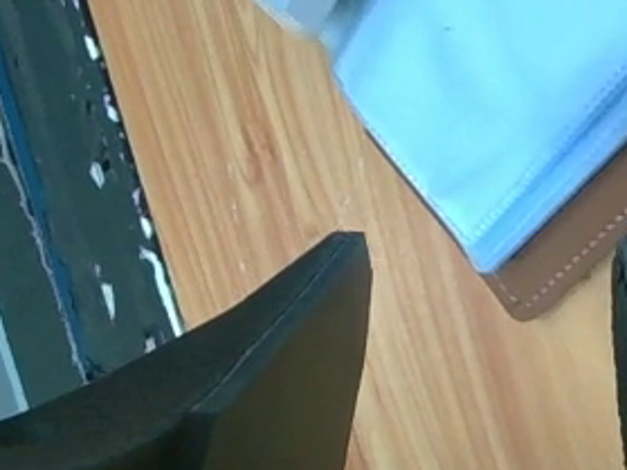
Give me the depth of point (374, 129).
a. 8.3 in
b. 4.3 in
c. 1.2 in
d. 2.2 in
a.
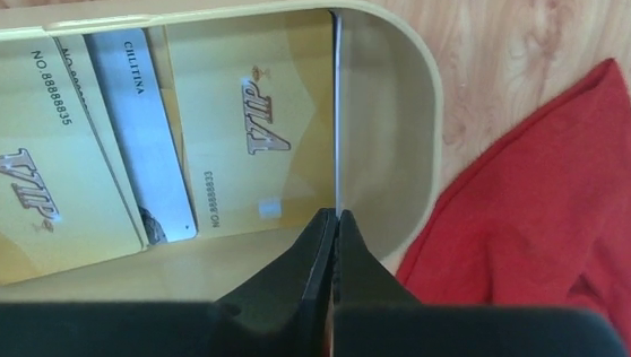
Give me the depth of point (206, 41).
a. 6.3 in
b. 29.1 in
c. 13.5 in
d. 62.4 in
a.
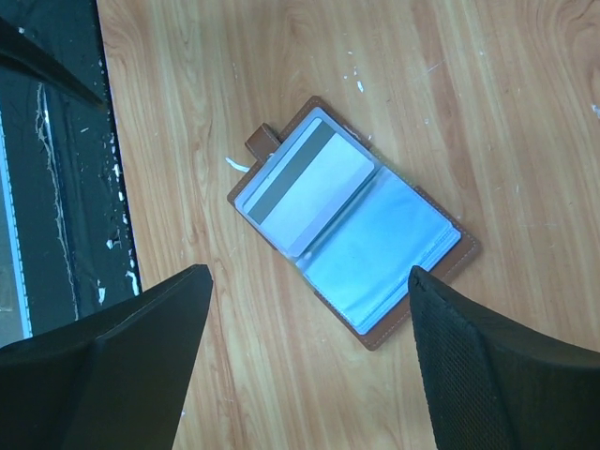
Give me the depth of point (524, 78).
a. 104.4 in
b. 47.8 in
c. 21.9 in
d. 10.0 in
d.
